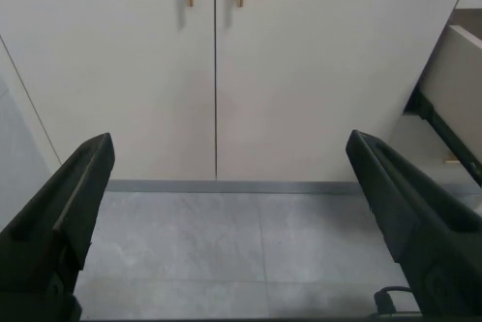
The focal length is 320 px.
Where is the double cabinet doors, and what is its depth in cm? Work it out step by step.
Position in the image: (307, 76)
Opposite edges: (22, 80), (416, 80)
Size in pixels = 416 - 22 = 394 px
Real size: about 83.9 cm
Distance from the camera = focal length * real size / size in pixels = 320 * 83.9 / 394 = 68.1 cm
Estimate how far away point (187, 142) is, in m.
0.802
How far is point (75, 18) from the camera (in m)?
0.580
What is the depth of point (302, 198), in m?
0.993
